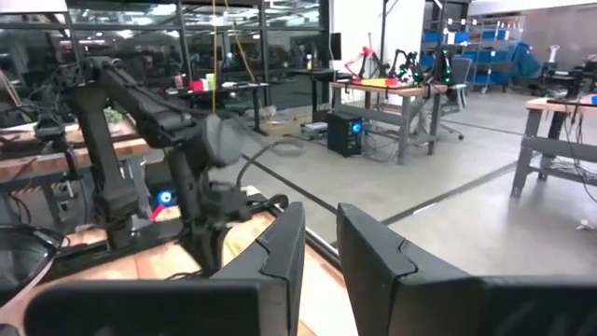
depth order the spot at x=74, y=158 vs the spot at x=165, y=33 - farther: spot at x=165, y=33
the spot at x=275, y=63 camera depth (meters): 5.14
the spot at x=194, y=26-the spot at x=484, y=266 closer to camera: spot at x=484, y=266
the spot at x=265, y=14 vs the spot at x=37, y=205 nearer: spot at x=37, y=205
